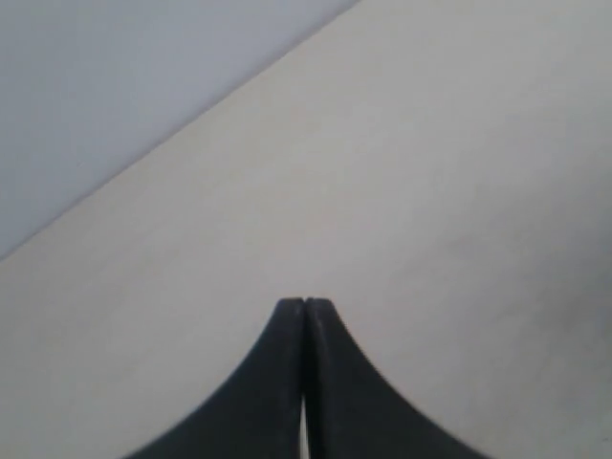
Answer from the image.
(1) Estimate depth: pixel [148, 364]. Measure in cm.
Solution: 38 centimeters, roughly.
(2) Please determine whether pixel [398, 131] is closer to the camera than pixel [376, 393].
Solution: no
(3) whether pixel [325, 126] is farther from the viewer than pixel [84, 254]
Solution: no
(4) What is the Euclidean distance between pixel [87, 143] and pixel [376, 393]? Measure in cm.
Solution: About 47 centimeters.
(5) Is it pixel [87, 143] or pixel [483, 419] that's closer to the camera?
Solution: pixel [483, 419]
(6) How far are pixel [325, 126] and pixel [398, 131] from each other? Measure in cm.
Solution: 7 centimeters
